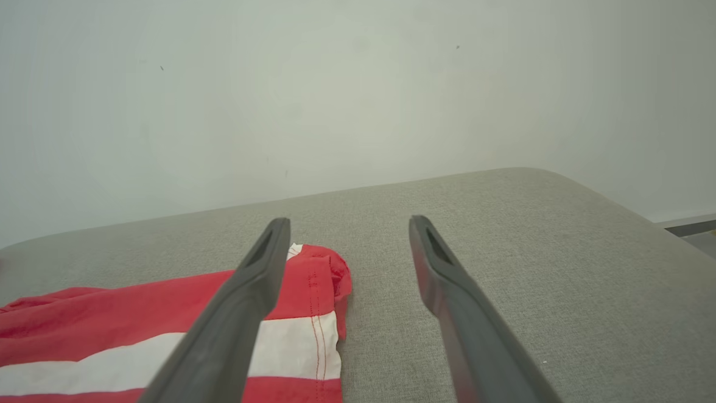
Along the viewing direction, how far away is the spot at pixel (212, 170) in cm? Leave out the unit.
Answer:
68.6
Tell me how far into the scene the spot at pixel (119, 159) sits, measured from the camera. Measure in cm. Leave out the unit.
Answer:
67.2
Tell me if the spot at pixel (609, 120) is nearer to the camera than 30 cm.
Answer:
No
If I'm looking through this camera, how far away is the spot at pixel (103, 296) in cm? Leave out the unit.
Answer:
24.9
